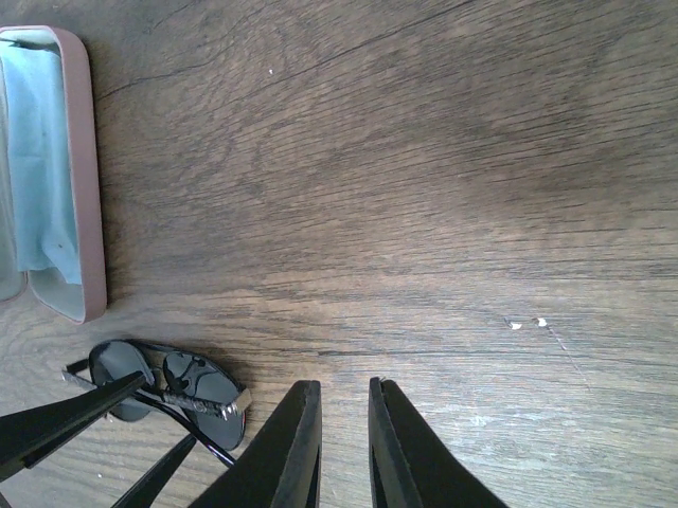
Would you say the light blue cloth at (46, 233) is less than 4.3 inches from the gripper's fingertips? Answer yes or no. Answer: No.
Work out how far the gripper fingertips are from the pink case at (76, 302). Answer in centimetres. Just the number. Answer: 22.2
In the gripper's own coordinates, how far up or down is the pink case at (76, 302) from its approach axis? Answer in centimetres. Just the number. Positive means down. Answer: 6.0
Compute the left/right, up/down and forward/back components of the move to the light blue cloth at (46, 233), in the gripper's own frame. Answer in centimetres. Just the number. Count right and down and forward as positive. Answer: (-18.4, 2.4, 16.1)
